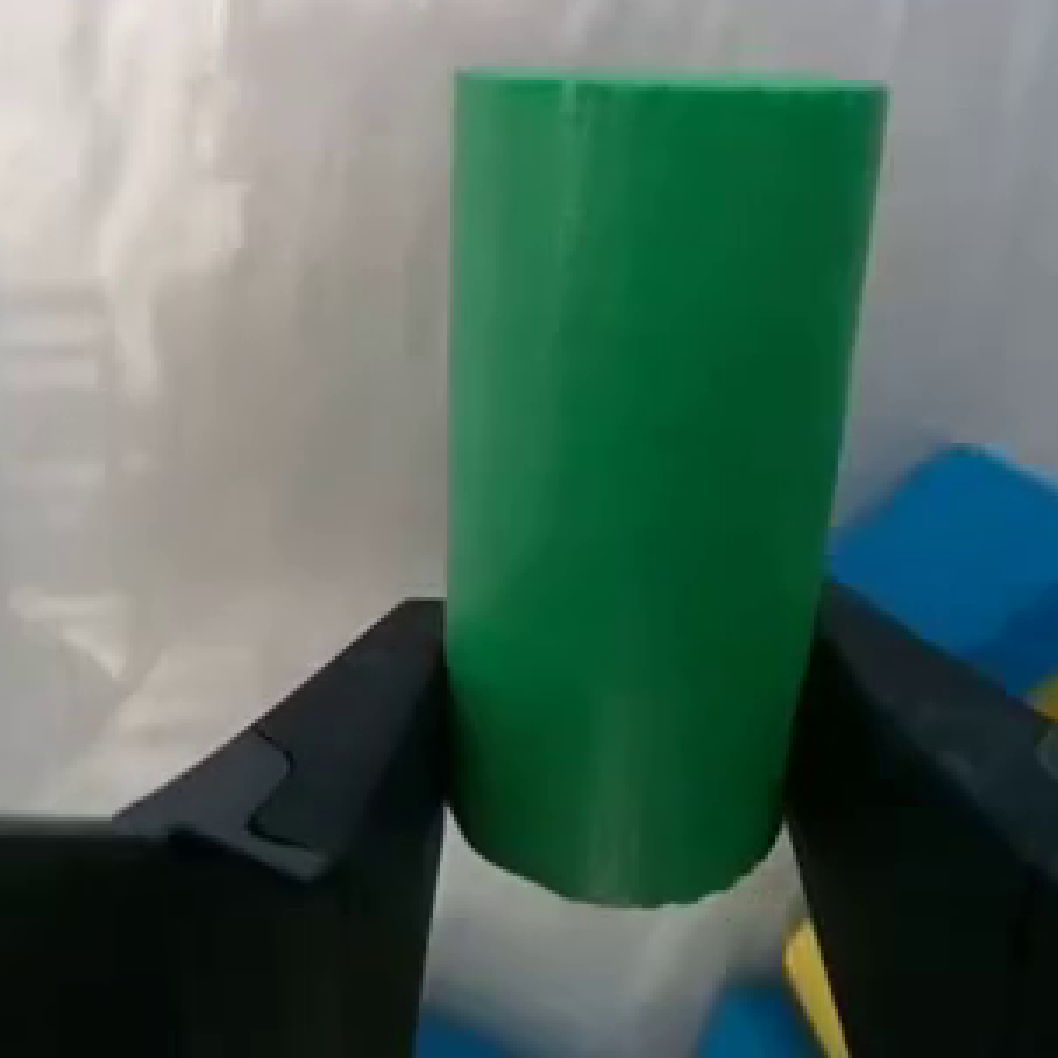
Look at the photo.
Is the green cylinder block at pixel 665,466 more than 60 millimetres in width?
Nope
